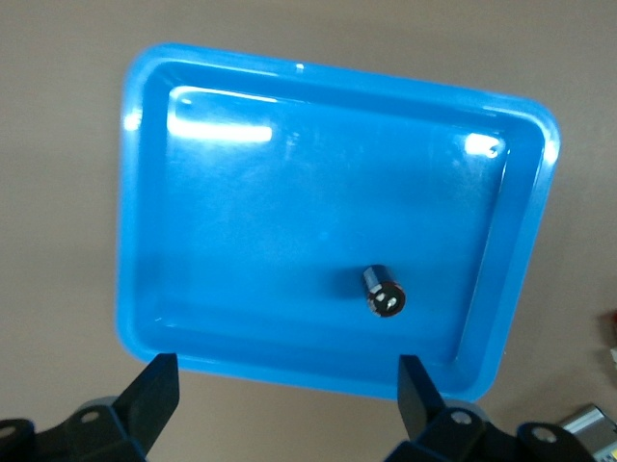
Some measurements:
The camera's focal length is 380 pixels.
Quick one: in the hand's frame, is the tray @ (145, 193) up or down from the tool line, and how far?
up 83 mm

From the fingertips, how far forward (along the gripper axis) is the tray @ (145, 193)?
145 mm

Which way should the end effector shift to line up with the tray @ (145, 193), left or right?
left

